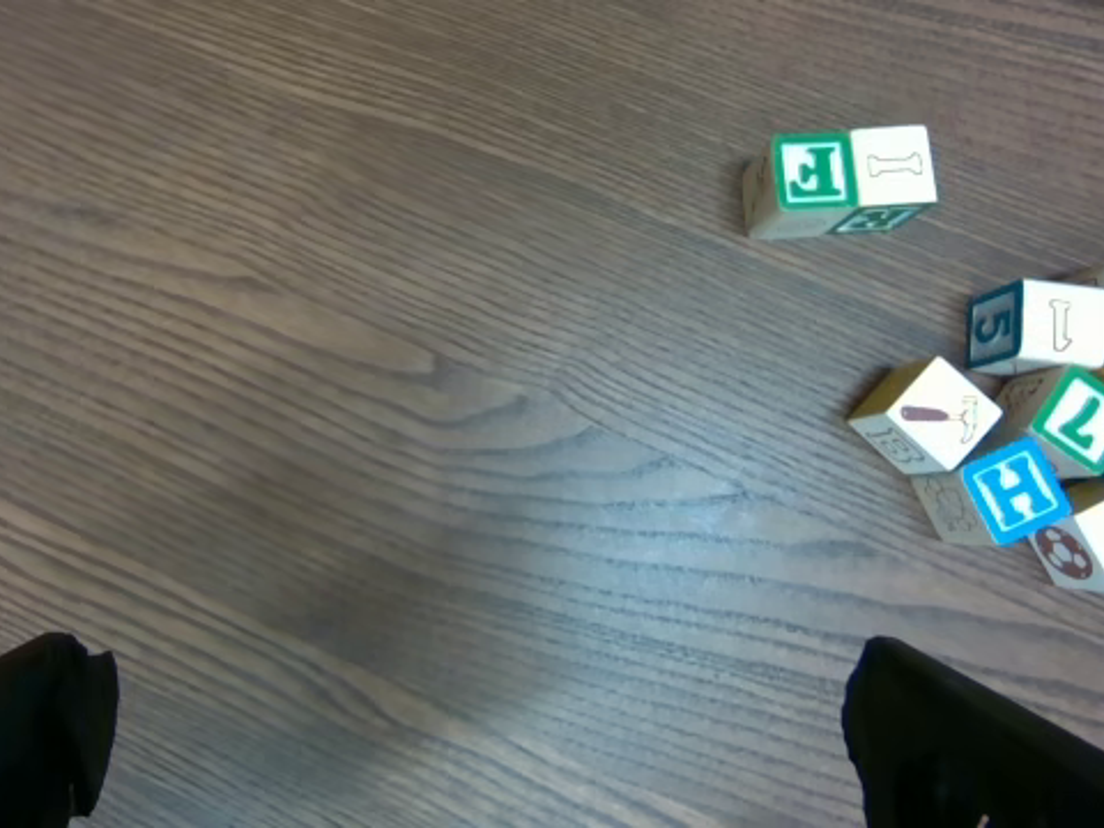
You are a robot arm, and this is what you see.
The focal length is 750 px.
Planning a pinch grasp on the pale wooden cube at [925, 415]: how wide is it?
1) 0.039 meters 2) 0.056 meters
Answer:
1)
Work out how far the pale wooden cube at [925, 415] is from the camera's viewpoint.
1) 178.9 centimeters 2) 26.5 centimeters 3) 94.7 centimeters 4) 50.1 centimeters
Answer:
2)
